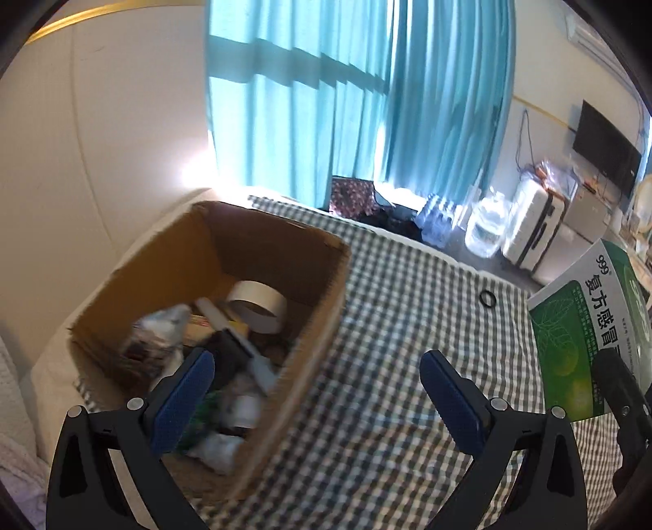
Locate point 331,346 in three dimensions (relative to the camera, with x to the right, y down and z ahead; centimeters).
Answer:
(2.1, 9.1, 32.9)

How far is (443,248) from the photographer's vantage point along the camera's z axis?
4.912ft

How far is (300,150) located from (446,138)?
1254 millimetres

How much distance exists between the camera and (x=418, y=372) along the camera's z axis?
0.983ft

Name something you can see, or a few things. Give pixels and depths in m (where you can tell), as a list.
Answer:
- tablecloth [407,293]: 0.389 m
- small black ring [487,299]
- open cardboard box [326,293]

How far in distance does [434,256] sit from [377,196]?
1.428 m

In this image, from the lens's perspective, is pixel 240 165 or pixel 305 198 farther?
pixel 305 198

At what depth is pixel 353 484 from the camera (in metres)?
0.203

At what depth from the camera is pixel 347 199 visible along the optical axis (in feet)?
5.036

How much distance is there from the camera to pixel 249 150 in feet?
2.600

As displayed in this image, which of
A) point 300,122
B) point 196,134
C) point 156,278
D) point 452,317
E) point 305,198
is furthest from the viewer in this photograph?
point 305,198

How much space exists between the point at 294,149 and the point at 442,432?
103.6 centimetres

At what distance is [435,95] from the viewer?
51.39 inches

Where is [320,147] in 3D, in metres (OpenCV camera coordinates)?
(0.020, -0.640, 1.104)

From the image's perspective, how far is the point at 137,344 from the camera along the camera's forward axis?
0.668ft

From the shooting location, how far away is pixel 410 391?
28.3 centimetres

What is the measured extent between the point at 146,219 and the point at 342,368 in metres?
0.519

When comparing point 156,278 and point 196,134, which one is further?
point 196,134
